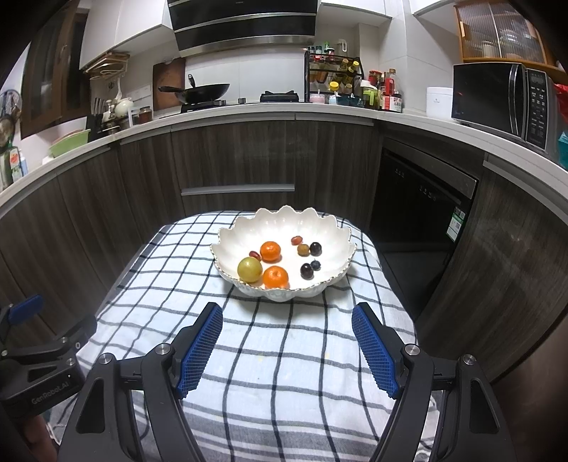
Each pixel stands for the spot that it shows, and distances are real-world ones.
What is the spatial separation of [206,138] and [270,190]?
0.407m

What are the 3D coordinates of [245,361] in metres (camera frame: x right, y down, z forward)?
(-0.061, 0.169, 0.284)

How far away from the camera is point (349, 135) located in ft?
2.873

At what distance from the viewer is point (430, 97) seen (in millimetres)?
686

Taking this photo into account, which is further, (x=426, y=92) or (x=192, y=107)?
(x=192, y=107)

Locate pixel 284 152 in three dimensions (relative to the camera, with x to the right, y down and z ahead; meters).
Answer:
(-0.008, -0.421, 0.930)

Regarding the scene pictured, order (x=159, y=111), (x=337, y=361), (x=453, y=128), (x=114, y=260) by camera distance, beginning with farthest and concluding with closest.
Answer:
(x=159, y=111) > (x=114, y=260) > (x=453, y=128) > (x=337, y=361)

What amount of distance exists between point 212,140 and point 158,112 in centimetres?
84.4

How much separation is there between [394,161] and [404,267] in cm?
42.4

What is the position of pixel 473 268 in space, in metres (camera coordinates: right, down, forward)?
(0.439, 0.056, 0.375)

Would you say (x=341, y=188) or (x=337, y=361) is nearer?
(x=337, y=361)

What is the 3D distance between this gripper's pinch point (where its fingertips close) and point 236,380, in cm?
20.9

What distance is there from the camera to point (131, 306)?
0.350 m

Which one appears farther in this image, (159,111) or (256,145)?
(159,111)

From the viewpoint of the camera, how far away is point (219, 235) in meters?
0.455

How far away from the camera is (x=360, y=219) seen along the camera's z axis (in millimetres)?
1131

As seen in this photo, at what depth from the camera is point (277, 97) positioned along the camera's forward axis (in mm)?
933

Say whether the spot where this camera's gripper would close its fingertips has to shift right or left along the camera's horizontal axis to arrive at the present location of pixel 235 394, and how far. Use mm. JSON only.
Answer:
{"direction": "left", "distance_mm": 70}

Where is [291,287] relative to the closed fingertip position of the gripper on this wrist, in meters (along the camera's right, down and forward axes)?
(0.009, 0.042, 0.272)

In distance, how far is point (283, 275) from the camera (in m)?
0.382

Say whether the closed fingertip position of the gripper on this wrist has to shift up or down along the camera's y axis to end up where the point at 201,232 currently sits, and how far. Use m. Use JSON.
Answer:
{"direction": "up", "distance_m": 0.070}

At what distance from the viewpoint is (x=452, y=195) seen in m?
0.443

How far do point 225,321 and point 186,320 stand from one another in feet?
0.238

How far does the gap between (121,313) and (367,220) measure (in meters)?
1.145

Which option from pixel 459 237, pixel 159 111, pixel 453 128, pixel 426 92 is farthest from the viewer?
pixel 159 111

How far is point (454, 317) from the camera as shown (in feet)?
1.412

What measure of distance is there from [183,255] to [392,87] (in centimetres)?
112.4
